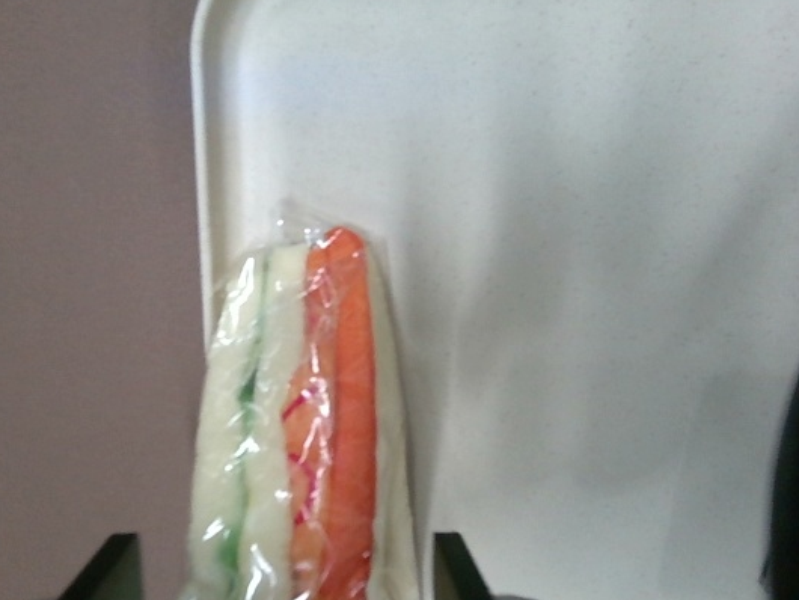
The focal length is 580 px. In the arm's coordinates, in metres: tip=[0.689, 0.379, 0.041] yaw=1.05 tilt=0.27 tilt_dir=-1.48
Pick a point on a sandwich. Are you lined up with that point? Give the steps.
Sandwich: at (299, 481)
Spot straight below the gripper: (291, 545)
Gap right in the picture: about 0.005 m
Gap up in the picture: about 0.022 m
Picture right, in the arm's axes = (cos(yaw), sin(yaw)) = (cos(1.05), sin(1.05)) = (0.498, 0.867)
Picture up, in the arm's axes = (-sin(yaw), cos(yaw)) = (-0.867, 0.498)
Move = gap right * picture right + gap up * picture up = 0.005 * (0.498, 0.867) + 0.022 * (-0.867, 0.498) = (-0.017, 0.015) m
Goal = tip + move = (0.689, 0.379) + (-0.017, 0.015) = (0.672, 0.394) m
Length of the move = sqrt((-0.017)^2 + 0.015^2) = 0.023 m
Lined up (within 0.02 m)? 0.023 >= 0.02, so no
